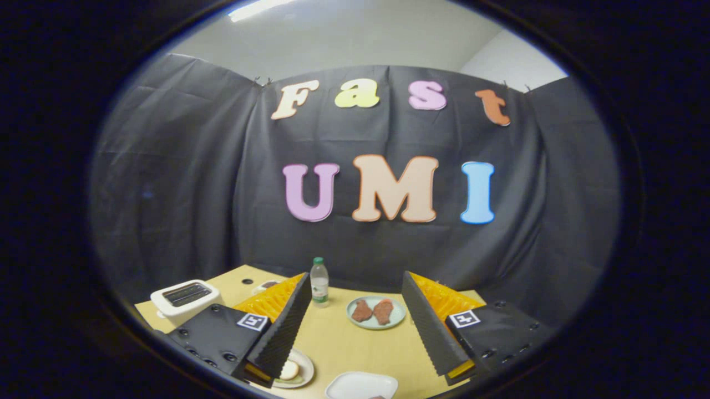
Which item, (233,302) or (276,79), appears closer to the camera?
(233,302)

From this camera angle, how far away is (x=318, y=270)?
547 millimetres

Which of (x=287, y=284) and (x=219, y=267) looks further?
(x=219, y=267)

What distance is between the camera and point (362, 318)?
0.469 meters

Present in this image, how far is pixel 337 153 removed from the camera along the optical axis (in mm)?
790

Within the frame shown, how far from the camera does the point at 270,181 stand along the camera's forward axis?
0.869m

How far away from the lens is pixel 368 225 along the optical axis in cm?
77.1

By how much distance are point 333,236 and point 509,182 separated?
34.99 inches

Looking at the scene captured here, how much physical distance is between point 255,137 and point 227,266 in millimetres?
905

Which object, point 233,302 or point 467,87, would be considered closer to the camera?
point 233,302

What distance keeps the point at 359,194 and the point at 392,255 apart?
0.337 metres

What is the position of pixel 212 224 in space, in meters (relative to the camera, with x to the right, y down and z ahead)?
(-0.801, 0.112, 0.742)

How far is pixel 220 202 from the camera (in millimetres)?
804

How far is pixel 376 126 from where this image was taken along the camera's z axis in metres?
0.755

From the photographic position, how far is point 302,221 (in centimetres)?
83.1

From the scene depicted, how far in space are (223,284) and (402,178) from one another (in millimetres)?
916

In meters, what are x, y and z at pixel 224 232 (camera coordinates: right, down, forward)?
(-0.764, 0.168, 0.815)
